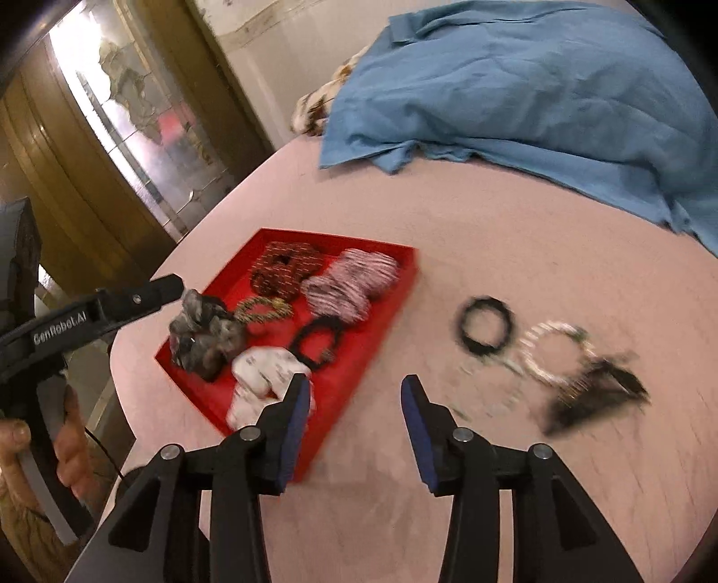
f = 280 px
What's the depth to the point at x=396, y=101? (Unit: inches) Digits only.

15.8

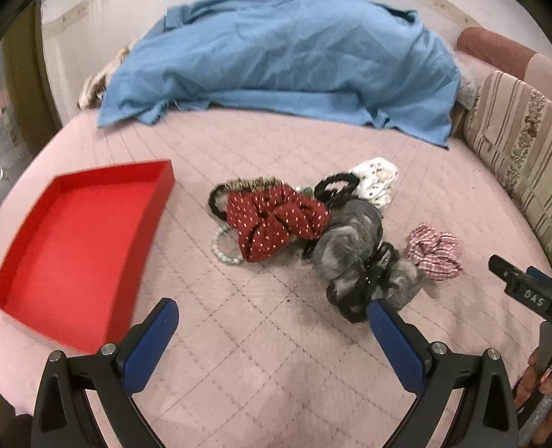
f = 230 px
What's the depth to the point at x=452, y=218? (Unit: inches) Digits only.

10.9

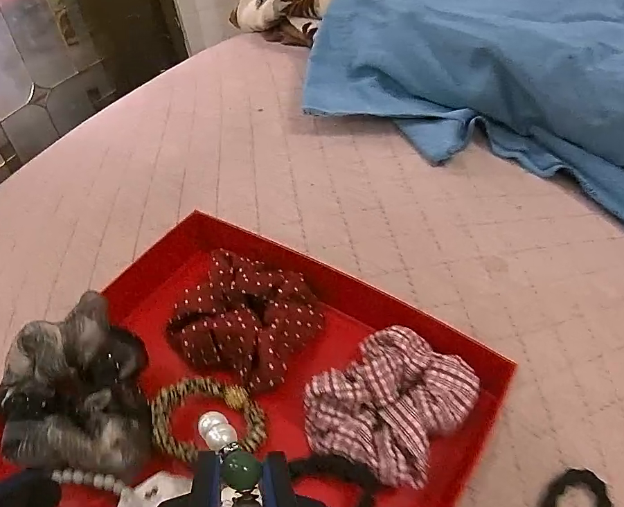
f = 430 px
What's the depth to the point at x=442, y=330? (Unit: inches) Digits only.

9.0

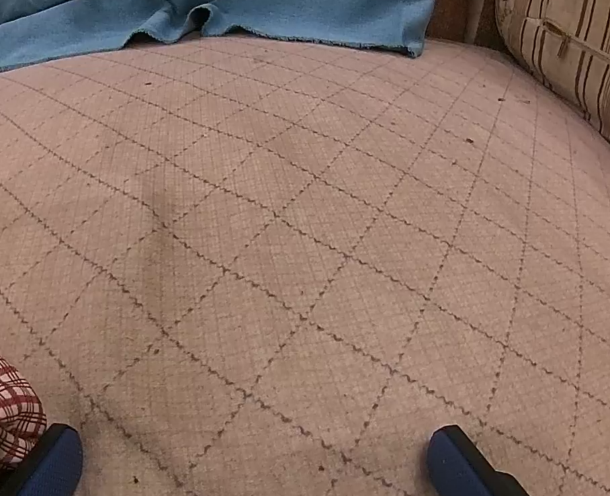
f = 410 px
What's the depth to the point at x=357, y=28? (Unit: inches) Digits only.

15.0

